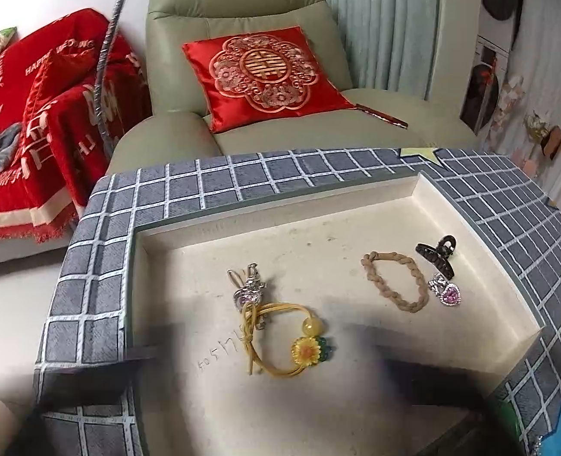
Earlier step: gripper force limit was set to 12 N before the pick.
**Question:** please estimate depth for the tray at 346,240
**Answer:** 9.0 inches

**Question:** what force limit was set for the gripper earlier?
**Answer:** 12 N

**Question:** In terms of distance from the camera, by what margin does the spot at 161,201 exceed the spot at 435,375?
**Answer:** 5.0 inches

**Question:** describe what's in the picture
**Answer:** A shallow tray holding a few bracelets and small hair accessories sits on a grey checked cloth, with a pale green sofa and a red cushion behind it.

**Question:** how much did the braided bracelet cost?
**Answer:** Can't tell from a photo.

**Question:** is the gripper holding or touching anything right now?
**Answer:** No, the blurry jaws look open with nothing between them.

